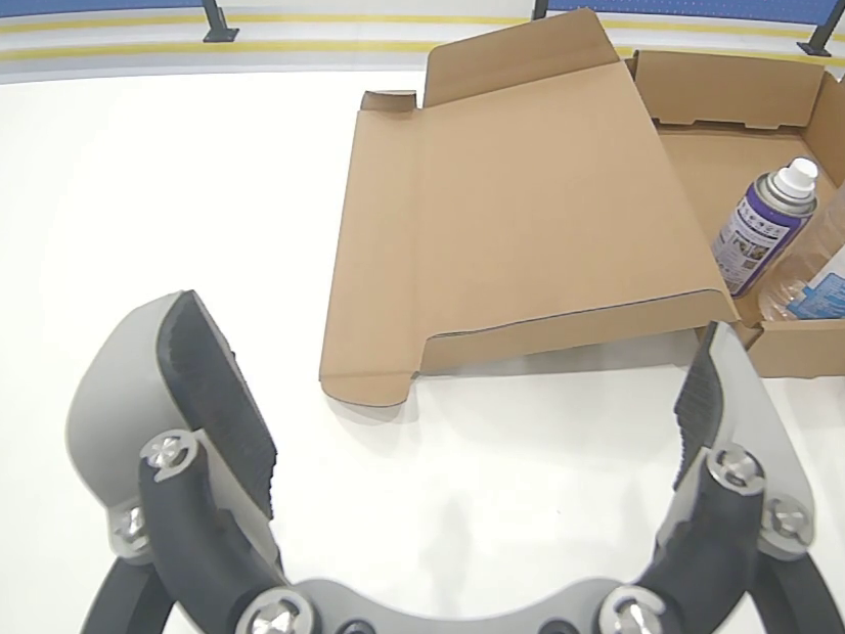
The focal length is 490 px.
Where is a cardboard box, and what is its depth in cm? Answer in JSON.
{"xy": [514, 215], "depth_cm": 38.3}
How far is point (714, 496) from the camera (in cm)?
7.7
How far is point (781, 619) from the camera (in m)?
0.073
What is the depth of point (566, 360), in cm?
34.7
